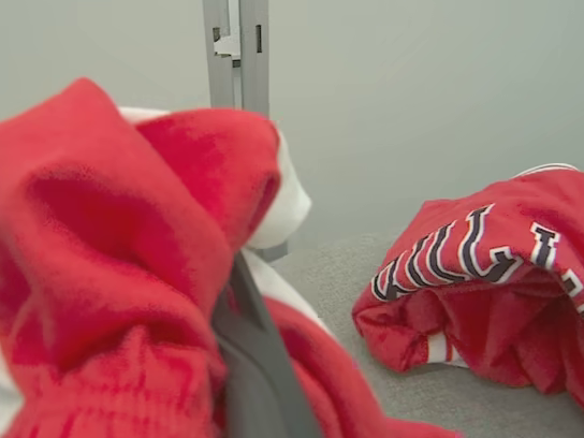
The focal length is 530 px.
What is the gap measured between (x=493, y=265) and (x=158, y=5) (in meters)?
0.51

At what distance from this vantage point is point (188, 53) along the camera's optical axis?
652 mm

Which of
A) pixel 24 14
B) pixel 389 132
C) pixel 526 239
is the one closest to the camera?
pixel 526 239

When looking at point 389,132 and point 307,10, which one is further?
point 389,132

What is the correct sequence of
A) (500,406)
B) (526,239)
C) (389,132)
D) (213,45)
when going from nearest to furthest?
(526,239) → (500,406) → (213,45) → (389,132)

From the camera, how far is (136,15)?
24.06 inches

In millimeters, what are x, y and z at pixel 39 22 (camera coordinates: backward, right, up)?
(-575, -297, 236)

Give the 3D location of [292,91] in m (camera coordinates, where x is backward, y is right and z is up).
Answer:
(-0.718, 0.000, 0.170)

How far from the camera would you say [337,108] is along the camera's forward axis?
0.75 meters

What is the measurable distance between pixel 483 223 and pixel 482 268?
0.03m

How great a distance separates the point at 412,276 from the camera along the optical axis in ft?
0.99

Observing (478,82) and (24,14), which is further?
(478,82)

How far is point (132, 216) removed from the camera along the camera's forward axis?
7.6 centimetres

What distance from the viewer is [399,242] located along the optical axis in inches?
14.68

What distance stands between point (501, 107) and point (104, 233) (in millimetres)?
836

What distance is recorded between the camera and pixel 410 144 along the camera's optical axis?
0.81 meters

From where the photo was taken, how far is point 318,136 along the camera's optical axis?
0.76 metres

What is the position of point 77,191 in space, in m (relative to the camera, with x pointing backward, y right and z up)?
(-0.074, -0.032, 0.004)

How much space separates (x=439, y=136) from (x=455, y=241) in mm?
563

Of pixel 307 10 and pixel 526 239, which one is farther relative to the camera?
pixel 307 10

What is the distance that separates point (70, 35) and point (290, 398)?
636 mm

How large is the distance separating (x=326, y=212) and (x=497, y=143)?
10.72 inches

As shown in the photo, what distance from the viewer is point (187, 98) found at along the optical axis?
67.0 centimetres
